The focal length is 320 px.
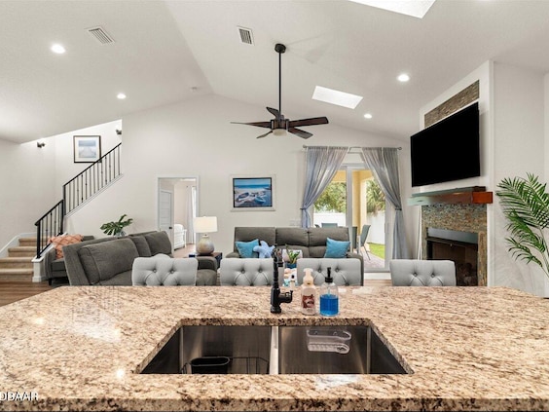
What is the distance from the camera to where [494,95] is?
10.9 feet

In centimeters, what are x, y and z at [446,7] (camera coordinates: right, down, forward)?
(142, -164, 266)

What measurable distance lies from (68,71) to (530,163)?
19.6 ft

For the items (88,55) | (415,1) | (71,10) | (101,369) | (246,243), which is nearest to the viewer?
(101,369)

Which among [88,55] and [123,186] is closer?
[88,55]

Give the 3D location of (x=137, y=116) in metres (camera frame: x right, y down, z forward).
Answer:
(-2.93, -1.91, 6.79)

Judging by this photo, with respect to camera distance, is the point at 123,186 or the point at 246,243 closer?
the point at 246,243

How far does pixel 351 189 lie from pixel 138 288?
554 centimetres

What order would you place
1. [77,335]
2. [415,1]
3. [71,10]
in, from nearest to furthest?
[77,335] → [415,1] → [71,10]

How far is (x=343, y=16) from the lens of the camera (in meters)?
3.04

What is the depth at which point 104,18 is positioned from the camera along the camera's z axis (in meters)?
3.70

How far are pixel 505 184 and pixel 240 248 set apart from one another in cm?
373

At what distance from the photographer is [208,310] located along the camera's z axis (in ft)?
4.51

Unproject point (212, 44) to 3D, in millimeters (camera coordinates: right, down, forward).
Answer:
(-880, -2295, 4524)

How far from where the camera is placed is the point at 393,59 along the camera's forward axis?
3.61 meters

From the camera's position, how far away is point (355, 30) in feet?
10.5

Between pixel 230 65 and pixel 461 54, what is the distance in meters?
3.28

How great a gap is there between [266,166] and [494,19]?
453cm

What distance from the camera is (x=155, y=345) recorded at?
3.30 ft

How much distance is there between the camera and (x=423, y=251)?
4.95 meters

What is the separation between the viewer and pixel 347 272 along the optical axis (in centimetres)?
210

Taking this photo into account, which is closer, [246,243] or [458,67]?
[458,67]

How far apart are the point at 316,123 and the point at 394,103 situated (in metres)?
1.73
